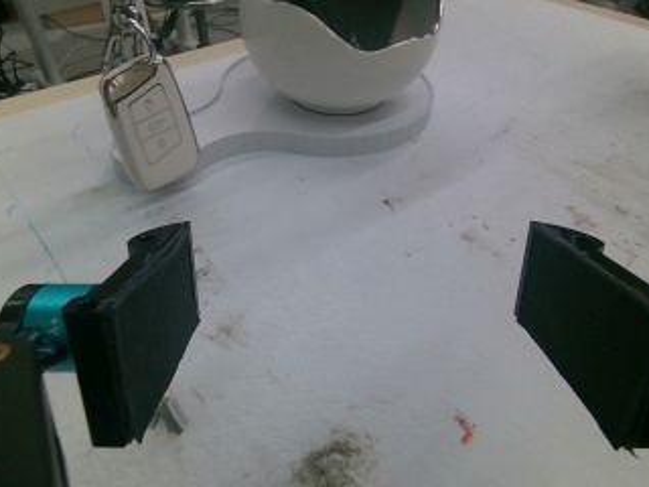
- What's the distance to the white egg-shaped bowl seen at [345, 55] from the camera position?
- 25.4 cm
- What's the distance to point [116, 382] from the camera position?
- 7.0 cm
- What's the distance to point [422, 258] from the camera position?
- 23.4 cm
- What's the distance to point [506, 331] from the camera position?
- 20.2 cm
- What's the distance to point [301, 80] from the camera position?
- 27.4 cm
